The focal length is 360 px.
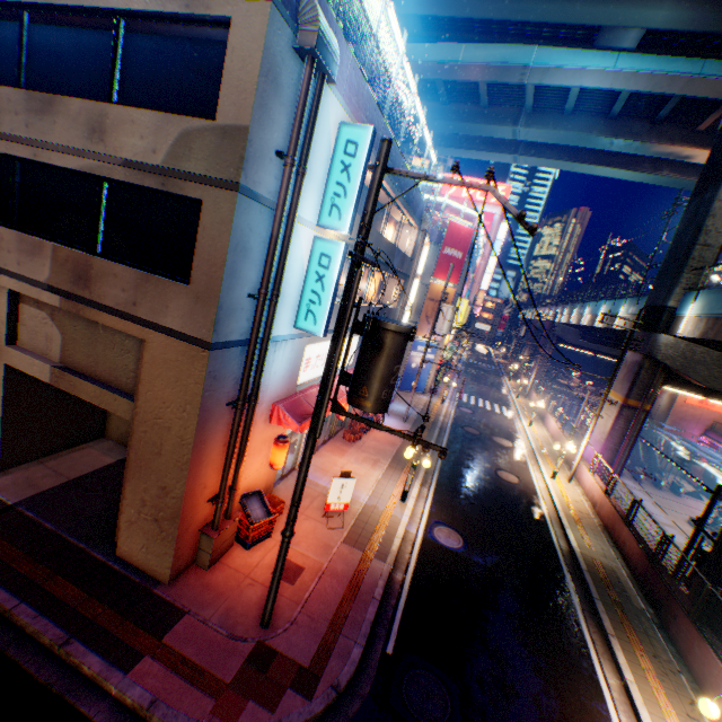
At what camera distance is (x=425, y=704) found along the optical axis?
7.46 m

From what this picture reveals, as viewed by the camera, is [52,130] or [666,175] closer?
[52,130]

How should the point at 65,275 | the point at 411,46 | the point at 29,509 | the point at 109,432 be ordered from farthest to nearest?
the point at 411,46 > the point at 109,432 > the point at 29,509 > the point at 65,275

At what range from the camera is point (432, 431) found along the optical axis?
74.0ft

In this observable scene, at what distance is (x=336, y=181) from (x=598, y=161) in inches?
1380

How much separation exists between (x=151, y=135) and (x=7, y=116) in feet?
13.6

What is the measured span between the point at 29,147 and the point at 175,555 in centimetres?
962

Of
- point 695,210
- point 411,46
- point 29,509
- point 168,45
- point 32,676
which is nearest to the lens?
point 32,676

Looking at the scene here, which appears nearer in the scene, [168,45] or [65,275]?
[168,45]

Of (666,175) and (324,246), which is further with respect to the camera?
(666,175)

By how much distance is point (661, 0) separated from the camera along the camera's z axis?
17.5 m

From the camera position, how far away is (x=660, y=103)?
82.9 feet

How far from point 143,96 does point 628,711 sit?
17.6 metres

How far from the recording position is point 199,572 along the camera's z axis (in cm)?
880

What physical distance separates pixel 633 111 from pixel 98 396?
122 ft

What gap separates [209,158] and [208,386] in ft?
14.2

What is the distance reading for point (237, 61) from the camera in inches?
244

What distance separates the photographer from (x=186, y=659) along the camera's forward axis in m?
6.93

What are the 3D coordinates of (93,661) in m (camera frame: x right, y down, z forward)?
(-4.83, 5.42, 6.51)

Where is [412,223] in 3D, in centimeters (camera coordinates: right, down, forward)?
(279, -746, 1964)

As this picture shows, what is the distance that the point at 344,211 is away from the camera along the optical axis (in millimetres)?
9250

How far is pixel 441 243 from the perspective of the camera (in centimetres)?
2703

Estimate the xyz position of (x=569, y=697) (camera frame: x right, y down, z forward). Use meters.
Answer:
(4.84, 7.83, 8.40)
